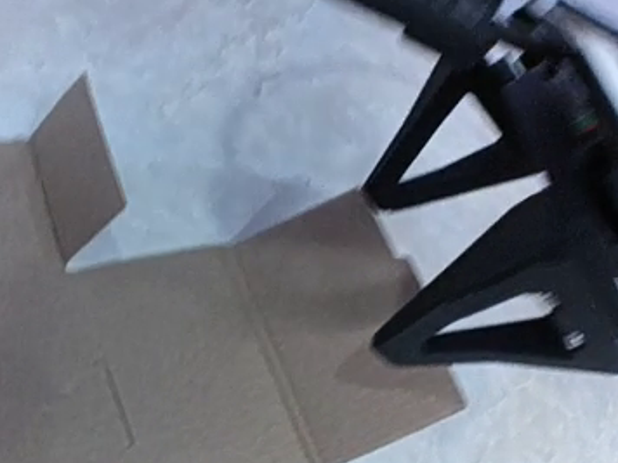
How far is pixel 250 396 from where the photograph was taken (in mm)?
240

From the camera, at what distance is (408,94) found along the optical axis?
0.372 m

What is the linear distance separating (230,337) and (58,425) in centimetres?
7.9

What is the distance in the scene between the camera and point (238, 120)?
0.285 m

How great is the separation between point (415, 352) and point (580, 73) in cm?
9.8

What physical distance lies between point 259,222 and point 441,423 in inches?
4.75

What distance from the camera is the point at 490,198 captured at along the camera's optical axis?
36.6cm

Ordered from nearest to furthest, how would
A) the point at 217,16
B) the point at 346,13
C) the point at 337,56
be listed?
the point at 217,16 < the point at 337,56 < the point at 346,13

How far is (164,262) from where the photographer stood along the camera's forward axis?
0.234 m

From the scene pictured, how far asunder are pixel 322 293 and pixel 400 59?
199mm

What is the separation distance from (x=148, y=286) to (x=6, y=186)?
6.8cm

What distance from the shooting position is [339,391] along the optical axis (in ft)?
0.789

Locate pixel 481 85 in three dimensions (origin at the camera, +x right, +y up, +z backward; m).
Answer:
(0.058, 0.049, -0.197)

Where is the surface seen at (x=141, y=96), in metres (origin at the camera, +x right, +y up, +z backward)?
(-0.073, 0.061, -0.262)

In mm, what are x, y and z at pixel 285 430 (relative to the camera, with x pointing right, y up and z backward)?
(-9, -80, -239)

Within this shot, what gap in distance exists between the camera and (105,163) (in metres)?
0.193

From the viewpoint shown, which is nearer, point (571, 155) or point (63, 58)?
point (571, 155)

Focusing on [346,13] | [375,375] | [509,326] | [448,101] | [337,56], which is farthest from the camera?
[346,13]

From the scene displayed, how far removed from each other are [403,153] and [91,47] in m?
0.149

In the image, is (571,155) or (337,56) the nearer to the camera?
(571,155)

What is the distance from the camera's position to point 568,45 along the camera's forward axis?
150 millimetres

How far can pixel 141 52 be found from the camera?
0.274m

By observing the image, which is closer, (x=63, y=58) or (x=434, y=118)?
(x=434, y=118)
